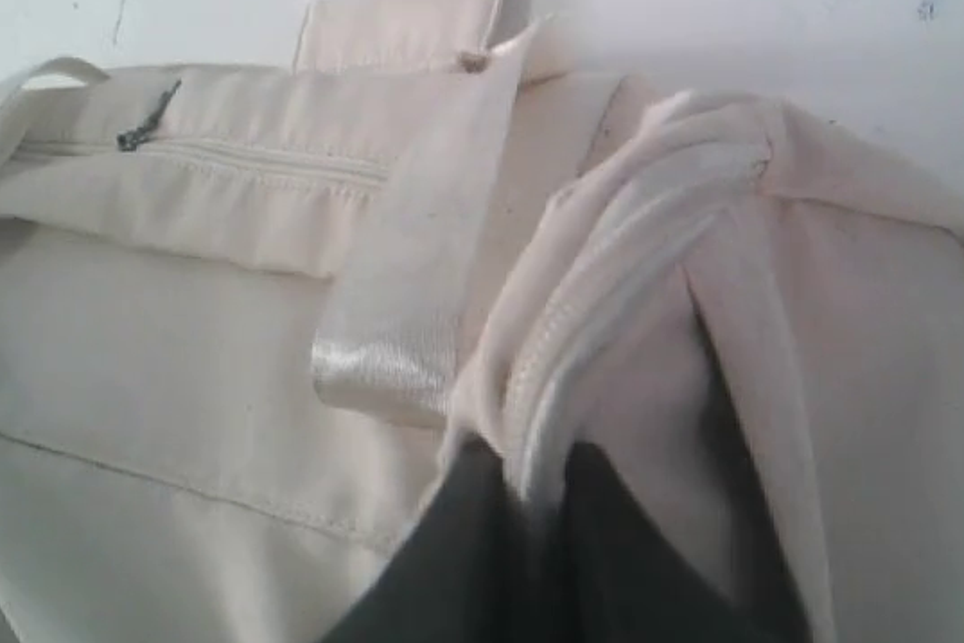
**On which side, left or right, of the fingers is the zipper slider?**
left

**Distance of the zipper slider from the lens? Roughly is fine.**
31 cm

